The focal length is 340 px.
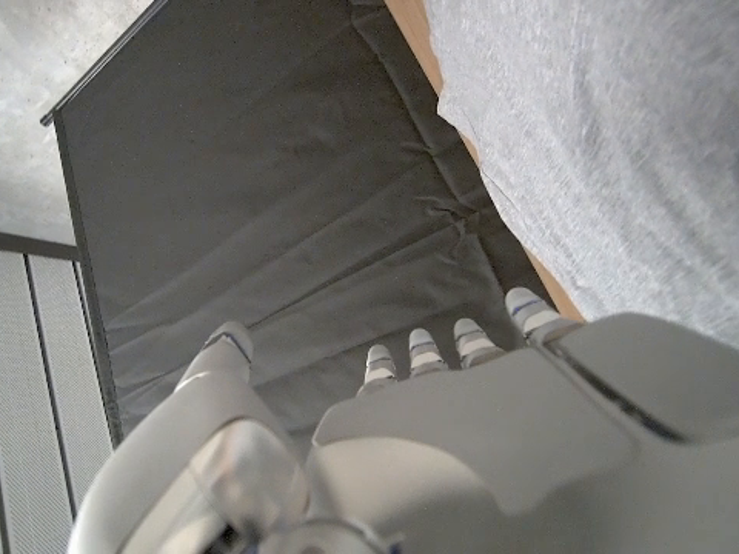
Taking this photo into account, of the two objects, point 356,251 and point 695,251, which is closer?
point 695,251

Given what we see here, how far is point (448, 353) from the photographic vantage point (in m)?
0.510

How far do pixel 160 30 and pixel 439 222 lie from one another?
30.61 inches

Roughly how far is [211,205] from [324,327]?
1.076 ft

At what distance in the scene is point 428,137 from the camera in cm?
57.2

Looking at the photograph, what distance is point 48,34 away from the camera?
784mm

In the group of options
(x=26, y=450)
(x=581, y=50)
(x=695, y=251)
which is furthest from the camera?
(x=26, y=450)

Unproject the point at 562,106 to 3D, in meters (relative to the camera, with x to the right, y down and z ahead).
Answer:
(0.115, -0.094, 0.229)

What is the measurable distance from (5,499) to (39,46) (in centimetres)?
134.8

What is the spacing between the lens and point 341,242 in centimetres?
57.1

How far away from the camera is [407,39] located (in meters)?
0.603

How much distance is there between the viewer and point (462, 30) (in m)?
0.330

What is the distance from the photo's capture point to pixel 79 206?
75.6cm

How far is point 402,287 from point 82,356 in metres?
1.586

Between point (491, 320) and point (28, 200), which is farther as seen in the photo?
point (28, 200)

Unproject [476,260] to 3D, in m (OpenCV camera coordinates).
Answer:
(0.152, -0.020, 0.525)

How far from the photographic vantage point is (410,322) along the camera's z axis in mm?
529

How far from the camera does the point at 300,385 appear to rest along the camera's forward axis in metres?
0.550

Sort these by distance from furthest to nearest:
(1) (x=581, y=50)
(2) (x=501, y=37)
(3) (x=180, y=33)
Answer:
(3) (x=180, y=33) → (2) (x=501, y=37) → (1) (x=581, y=50)

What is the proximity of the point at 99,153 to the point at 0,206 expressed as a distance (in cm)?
83.2

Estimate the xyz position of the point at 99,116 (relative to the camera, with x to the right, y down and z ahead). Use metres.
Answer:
(-0.671, -0.367, 0.783)

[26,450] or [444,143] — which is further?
[26,450]

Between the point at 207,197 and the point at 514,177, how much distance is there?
553 millimetres
